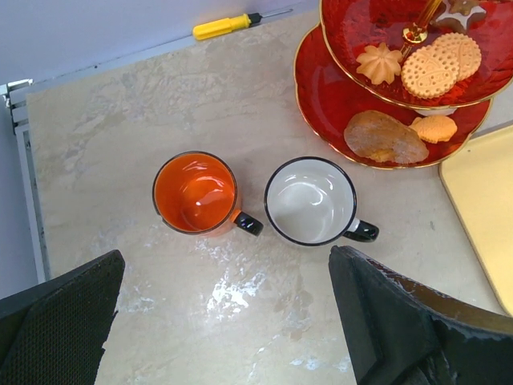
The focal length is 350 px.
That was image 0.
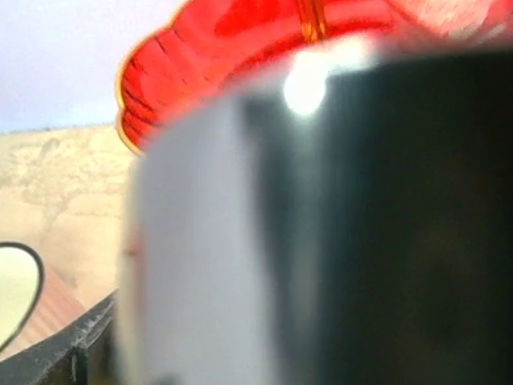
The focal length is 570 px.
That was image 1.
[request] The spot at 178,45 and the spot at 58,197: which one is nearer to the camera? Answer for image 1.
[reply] Going with the spot at 178,45.
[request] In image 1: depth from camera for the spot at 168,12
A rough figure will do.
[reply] Around 49 cm.
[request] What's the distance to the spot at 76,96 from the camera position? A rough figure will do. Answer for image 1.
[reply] 59 cm, roughly.
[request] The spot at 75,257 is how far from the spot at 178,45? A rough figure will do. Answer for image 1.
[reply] My estimate is 20 cm.
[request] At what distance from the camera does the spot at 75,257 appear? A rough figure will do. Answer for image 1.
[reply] Roughly 43 cm from the viewpoint.
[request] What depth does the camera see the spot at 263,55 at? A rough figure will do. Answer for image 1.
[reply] Looks like 32 cm.
